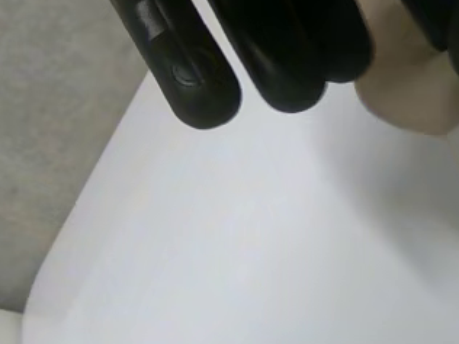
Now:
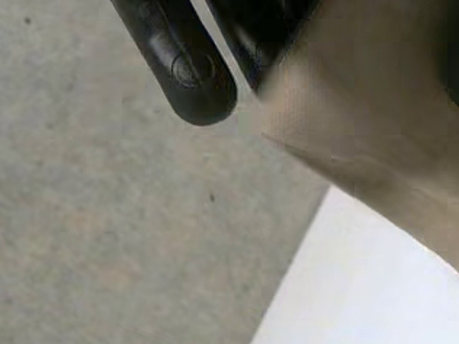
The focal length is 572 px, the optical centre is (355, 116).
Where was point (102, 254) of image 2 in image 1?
out of view
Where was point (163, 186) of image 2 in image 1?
out of view
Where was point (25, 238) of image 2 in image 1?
out of view
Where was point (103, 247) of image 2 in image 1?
out of view
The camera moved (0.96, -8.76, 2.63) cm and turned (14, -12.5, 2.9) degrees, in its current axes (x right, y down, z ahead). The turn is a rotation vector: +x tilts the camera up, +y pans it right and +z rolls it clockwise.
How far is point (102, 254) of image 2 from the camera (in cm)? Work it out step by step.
Match in image 1: out of view, so can't triangulate
Depth by eye ≈ 52.9 cm
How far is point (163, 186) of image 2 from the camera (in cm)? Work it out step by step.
Match in image 1: out of view, so can't triangulate
Depth by eye ≈ 54.0 cm
